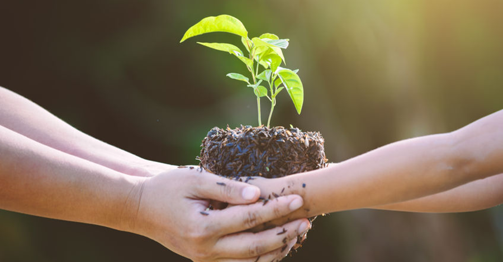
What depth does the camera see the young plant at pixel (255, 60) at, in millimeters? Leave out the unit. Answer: 507
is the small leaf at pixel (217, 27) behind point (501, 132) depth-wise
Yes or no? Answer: Yes
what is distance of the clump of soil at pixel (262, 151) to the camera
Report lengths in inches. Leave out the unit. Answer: 17.7
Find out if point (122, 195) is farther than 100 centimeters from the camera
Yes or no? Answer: No
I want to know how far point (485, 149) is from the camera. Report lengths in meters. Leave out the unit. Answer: 0.393
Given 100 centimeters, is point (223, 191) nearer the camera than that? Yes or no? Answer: Yes
